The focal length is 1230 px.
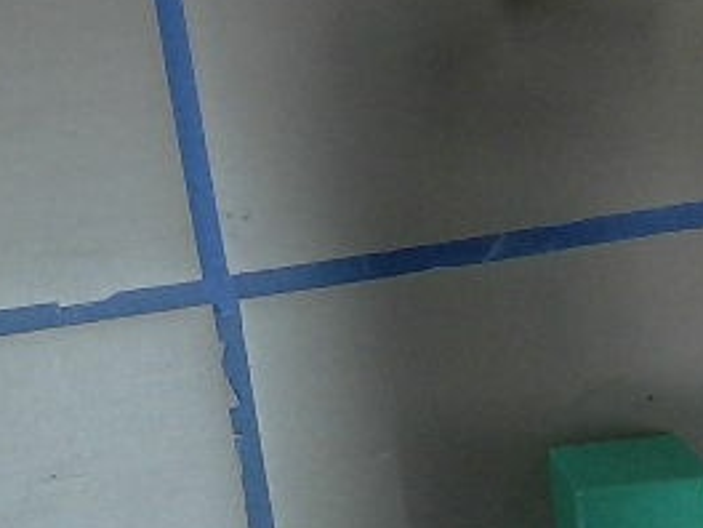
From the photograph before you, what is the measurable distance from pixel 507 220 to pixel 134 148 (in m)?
0.141

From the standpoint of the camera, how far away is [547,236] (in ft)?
1.541

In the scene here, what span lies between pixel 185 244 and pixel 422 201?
0.089 m

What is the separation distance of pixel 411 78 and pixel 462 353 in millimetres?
104

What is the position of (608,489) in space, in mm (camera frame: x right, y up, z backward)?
(88, -78, -437)

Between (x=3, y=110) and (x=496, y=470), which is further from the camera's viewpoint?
(x=496, y=470)

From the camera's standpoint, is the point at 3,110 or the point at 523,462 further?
the point at 523,462

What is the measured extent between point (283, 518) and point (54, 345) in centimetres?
11.3

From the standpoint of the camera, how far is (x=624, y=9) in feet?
1.501

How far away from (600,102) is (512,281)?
7.1 centimetres

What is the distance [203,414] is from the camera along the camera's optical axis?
474mm

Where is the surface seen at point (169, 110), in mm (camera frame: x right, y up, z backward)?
(-67, 57, -454)

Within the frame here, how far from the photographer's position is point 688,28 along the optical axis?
46.0cm

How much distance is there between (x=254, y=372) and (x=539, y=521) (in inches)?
4.91

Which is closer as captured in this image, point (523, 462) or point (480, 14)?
point (480, 14)

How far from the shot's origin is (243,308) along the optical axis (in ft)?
1.536

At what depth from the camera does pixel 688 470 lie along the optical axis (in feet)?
1.461

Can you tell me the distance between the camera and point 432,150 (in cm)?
46.2

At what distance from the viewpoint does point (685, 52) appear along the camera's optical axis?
46.1 centimetres

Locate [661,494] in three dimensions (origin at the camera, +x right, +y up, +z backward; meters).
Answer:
(0.105, -0.079, -0.437)

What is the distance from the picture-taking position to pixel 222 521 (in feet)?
1.582
